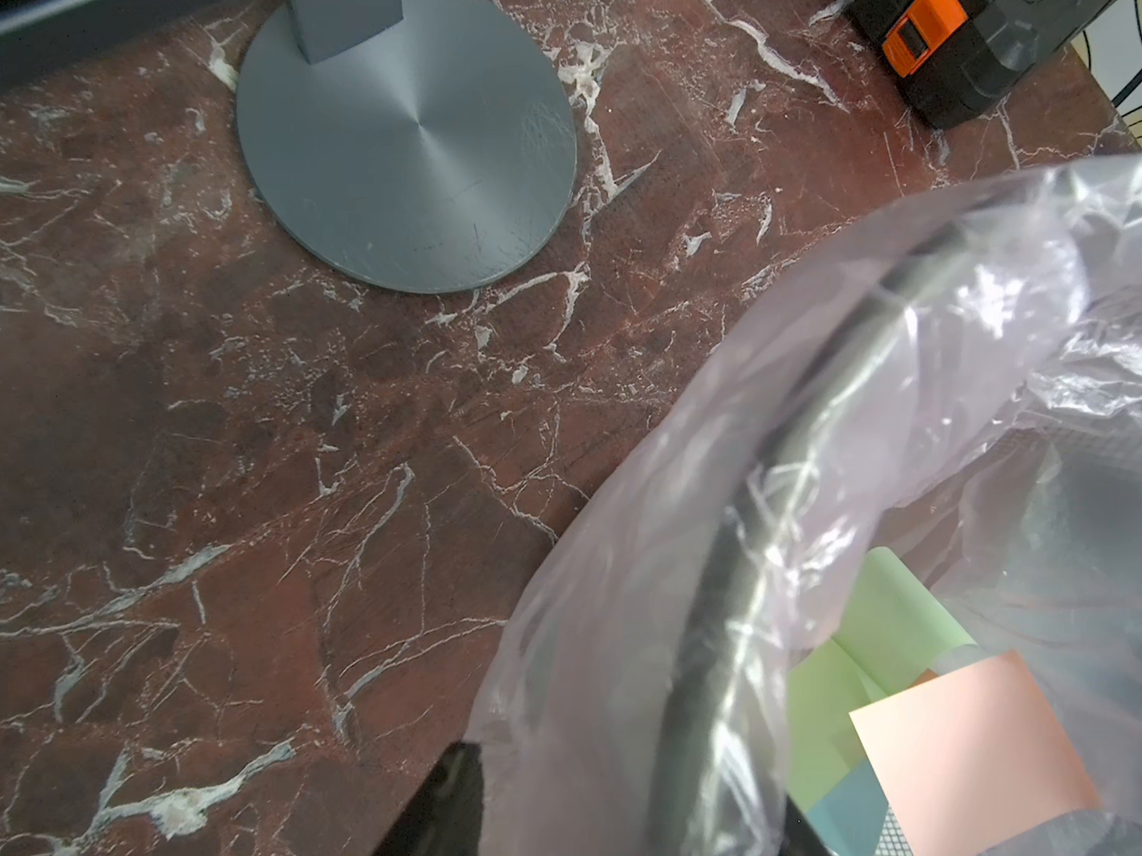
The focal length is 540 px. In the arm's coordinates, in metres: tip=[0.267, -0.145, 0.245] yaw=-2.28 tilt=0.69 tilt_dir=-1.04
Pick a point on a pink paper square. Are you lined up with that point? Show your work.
Pink paper square: at (969, 754)
Going straight down, the gripper lands at: (597, 762)
Error right in the image: about 0.167 m
Error up in the image: about -0.036 m
Image right, in the arm's axes = (cos(yaw), sin(yaw)) = (cos(-2.28), sin(-2.28)) = (-0.651, -0.759)
Image up, in the arm's axes = (-sin(yaw), cos(yaw)) = (0.759, -0.651)
Move = error right * image right + error up * image up = 0.167 * (-0.651, -0.759) + (-0.036) * (0.759, -0.651) = (-0.136, -0.103) m
Target = tip + move = (0.267, -0.145) + (-0.136, -0.103) = (0.131, -0.248) m
Length of the move = sqrt((-0.136)^2 + (-0.103)^2) = 0.171 m
Lined up (within 0.02 m)? 0.171 >= 0.02, so no
